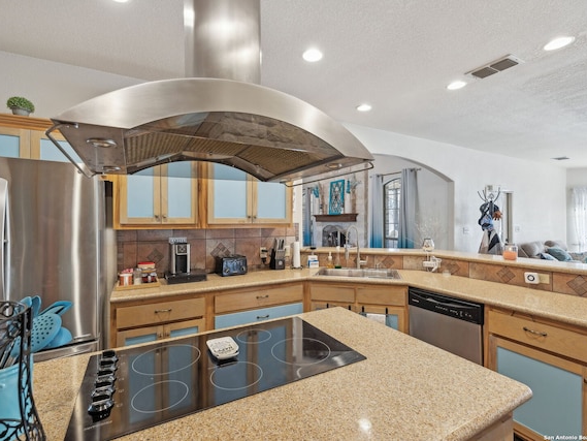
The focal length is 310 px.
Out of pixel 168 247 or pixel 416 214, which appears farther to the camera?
pixel 416 214

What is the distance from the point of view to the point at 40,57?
236 centimetres

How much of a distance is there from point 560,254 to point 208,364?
22.2ft

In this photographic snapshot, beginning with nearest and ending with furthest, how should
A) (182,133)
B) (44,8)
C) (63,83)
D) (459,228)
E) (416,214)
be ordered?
(182,133)
(44,8)
(63,83)
(459,228)
(416,214)

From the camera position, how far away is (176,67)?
2.52 m

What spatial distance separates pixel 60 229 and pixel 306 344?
5.25ft

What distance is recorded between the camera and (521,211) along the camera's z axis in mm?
6162

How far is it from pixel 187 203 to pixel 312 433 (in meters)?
2.23

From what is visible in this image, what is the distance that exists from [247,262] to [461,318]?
195 cm

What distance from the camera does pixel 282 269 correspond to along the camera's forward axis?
3.18 metres

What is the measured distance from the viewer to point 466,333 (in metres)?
2.12

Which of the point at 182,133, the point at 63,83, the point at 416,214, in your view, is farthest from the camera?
the point at 416,214

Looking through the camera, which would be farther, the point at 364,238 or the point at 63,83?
the point at 364,238

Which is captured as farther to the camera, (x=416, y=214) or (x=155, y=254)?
(x=416, y=214)

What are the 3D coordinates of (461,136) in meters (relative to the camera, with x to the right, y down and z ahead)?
(2.43, -1.21, 4.38)

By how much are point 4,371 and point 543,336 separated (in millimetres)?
2344

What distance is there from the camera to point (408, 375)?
3.40 feet

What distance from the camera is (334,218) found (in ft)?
22.8

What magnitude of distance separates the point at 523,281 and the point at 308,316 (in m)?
1.88

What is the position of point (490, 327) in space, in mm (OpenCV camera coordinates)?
(1311, 713, 2005)

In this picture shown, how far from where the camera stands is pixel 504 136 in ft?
14.4

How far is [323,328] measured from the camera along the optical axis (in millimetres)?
1504

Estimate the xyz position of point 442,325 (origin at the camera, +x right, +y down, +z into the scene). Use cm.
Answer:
(112, 79, 229)
